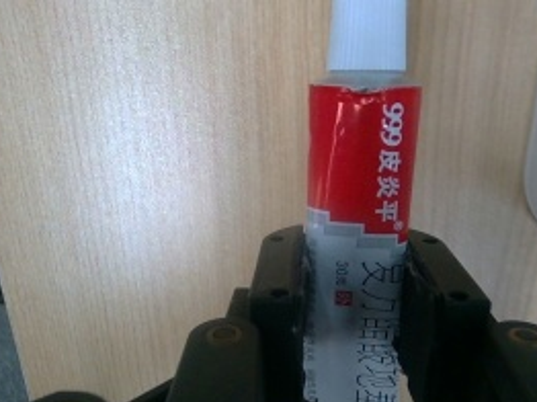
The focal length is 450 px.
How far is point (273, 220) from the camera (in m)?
0.15
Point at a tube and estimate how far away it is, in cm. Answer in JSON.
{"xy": [363, 101], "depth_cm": 8.1}
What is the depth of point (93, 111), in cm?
13.4
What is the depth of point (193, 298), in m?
0.16
